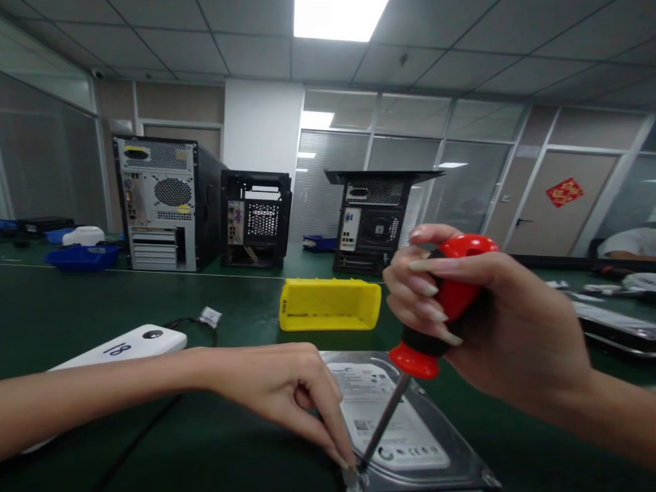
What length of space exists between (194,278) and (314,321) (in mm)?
417

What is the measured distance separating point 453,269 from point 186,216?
0.60 meters

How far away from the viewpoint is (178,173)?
1.691 feet

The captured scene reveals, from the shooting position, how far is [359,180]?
2.180ft

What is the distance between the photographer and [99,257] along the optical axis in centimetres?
52.0

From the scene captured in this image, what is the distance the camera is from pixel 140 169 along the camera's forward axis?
1.625 ft

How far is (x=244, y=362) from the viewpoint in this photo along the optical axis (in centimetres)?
16.1

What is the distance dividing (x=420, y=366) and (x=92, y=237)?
1.11m

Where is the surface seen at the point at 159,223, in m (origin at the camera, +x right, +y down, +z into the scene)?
(-0.421, -0.077, 0.540)

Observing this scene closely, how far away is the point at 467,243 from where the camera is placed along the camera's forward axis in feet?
0.45

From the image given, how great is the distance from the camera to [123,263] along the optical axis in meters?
0.56

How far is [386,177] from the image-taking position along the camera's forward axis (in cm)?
65.9

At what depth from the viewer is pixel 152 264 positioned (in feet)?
1.86

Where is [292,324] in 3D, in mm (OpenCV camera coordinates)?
(-53, 157, 350)

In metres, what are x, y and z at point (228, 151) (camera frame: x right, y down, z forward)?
(-1.255, -1.602, 2.894)

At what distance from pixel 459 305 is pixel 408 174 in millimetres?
621
